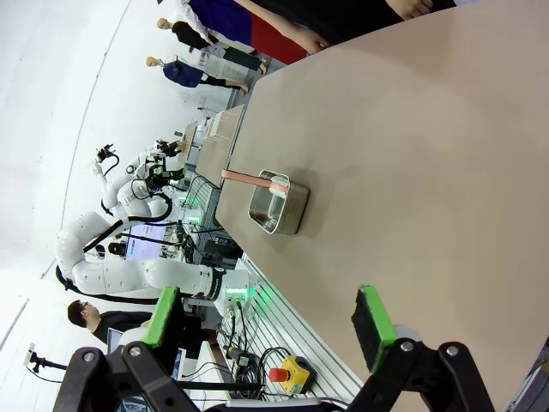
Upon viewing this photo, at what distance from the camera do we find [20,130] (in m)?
3.42

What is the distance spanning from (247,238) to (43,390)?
9.101 ft

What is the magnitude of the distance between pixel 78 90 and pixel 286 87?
4315mm

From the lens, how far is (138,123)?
4.25 metres

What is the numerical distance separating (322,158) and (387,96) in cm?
19.7

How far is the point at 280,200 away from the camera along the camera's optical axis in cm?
76.1

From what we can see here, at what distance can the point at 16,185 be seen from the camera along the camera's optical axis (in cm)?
357.7

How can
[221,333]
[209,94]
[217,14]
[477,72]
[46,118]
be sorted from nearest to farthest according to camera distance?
[477,72] < [221,333] < [217,14] < [46,118] < [209,94]

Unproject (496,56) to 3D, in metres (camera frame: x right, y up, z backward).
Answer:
(0.292, 0.207, -0.301)

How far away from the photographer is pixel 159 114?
4376 millimetres

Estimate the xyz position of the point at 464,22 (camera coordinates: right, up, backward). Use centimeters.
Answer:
(29.0, 29.1, -35.1)

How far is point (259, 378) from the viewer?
922mm

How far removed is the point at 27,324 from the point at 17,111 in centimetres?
306.8

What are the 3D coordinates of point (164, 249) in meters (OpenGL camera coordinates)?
(-1.058, -0.351, -2.817)

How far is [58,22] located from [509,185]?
5.46 metres

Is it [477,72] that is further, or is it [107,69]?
[107,69]

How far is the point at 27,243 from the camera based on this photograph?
379.2cm

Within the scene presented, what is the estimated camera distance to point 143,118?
4.28 meters

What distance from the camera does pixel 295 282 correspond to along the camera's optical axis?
2.033 ft

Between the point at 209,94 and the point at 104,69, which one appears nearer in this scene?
the point at 104,69

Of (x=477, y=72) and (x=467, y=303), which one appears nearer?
(x=467, y=303)

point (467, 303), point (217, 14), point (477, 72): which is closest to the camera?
point (467, 303)

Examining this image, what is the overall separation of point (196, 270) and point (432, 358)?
1.04 meters
